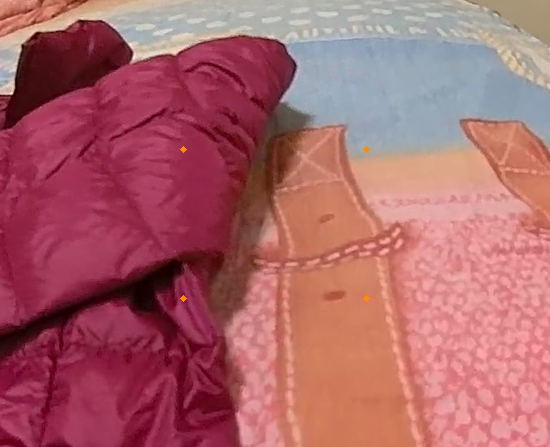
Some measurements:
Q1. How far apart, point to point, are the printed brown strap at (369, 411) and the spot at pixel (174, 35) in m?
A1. 0.604 m

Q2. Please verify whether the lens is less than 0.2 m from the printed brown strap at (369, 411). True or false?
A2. true

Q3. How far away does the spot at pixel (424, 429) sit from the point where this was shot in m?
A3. 0.120 m

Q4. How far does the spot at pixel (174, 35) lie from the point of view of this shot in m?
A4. 0.623 m

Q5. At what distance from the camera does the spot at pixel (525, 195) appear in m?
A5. 0.223 m

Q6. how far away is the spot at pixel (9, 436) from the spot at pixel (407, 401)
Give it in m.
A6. 0.111 m

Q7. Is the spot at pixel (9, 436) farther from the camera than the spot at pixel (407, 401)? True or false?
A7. false

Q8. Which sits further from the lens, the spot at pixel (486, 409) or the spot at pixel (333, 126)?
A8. the spot at pixel (333, 126)

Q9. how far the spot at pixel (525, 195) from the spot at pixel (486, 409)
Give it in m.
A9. 0.135 m

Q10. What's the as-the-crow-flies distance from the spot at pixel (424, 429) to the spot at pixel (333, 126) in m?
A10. 0.218 m

